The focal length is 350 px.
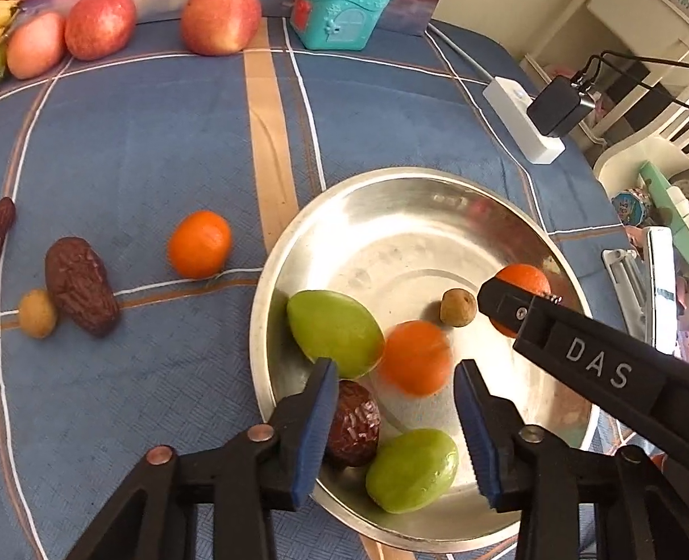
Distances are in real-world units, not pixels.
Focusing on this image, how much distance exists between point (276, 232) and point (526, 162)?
0.891 feet

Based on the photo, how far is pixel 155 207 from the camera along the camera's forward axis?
188 millimetres

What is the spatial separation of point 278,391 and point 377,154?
0.593 feet

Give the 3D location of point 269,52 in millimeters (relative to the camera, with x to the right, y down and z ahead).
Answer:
(-77, -209, 269)

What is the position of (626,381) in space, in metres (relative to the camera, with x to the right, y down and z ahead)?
(0.060, 0.023, 0.055)

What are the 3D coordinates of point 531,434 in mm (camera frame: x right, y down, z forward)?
(42, 36, 66)

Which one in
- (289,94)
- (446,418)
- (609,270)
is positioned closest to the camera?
(446,418)

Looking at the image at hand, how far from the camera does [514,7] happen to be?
0.390 m

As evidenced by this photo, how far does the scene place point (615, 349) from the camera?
0.060m

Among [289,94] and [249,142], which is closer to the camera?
[249,142]

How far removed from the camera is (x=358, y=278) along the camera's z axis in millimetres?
210

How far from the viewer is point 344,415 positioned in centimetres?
15.0

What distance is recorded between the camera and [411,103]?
0.289 m

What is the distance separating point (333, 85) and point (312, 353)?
22.6 centimetres

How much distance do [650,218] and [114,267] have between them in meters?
0.593

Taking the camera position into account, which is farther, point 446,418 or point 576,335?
point 446,418

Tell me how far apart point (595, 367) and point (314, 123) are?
0.238m

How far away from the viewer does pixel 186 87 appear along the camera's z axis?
8.86 inches

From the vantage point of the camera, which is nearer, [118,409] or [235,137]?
[118,409]

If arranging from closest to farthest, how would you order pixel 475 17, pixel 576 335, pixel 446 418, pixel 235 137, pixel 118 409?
pixel 576 335, pixel 118 409, pixel 446 418, pixel 235 137, pixel 475 17

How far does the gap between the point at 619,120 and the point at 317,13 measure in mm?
459

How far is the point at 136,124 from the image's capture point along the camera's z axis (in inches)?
7.95

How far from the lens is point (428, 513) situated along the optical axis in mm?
151
